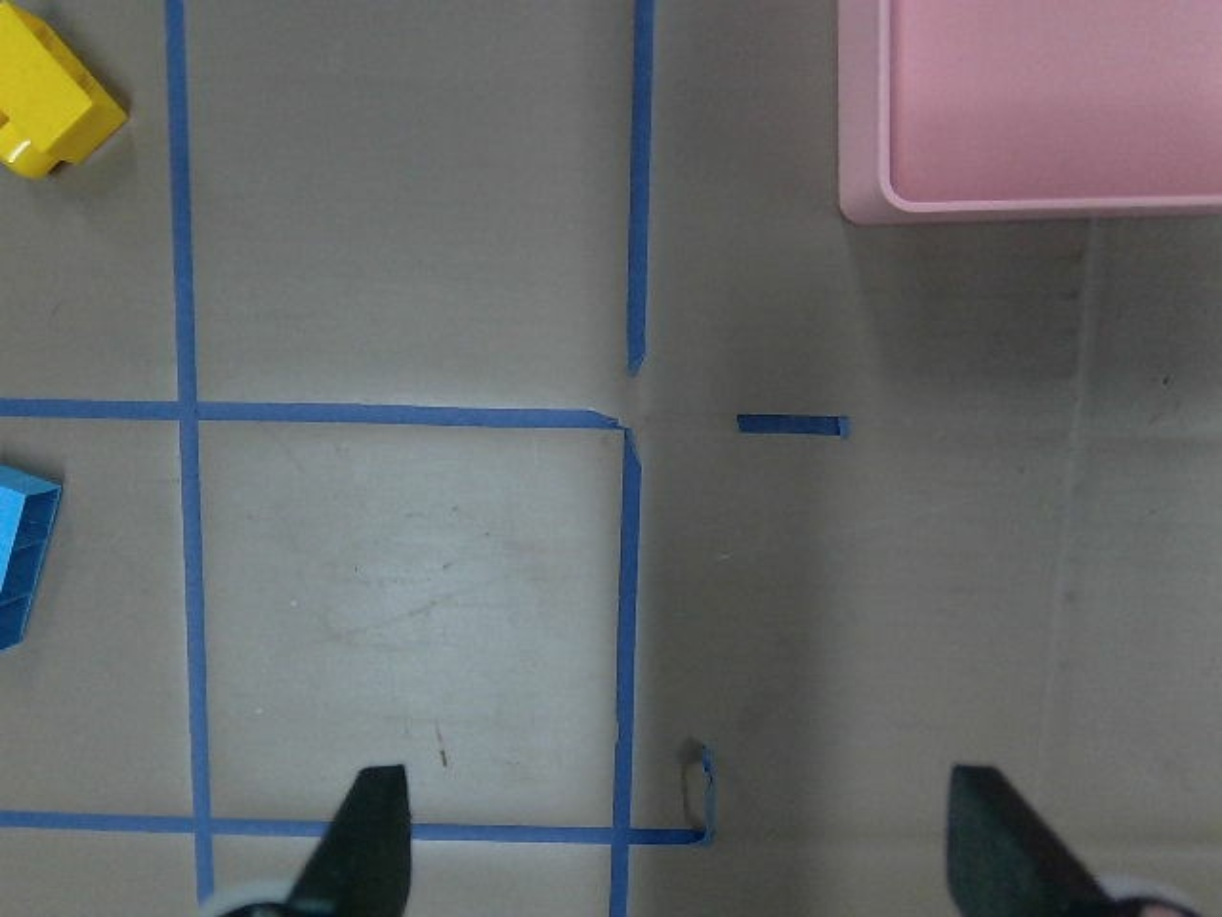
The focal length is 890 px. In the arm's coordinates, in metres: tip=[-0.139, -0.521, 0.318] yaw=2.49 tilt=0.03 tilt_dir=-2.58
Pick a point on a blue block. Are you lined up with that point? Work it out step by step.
Blue block: at (27, 497)
Where the gripper would land: (637, 518)
Offset right in the image ~ -0.314 m
Offset up in the image ~ 0.022 m
Image right, in the arm's axes = (cos(yaw), sin(yaw)) = (cos(2.49), sin(2.49)) = (-0.795, 0.606)
Image up, in the arm's axes = (-sin(yaw), cos(yaw)) = (-0.606, -0.795)
Move = offset right * image right + offset up * image up = -0.314 * (-0.795, 0.606) + 0.022 * (-0.606, -0.795) = (0.236, -0.208) m
New position = tip + move = (-0.139, -0.521) + (0.236, -0.208) = (0.097, -0.729) m
Length of the move = sqrt(0.236**2 + (-0.208)**2) = 0.315 m
Lined up (within 0.02 m)? 0.315 >= 0.02, so no
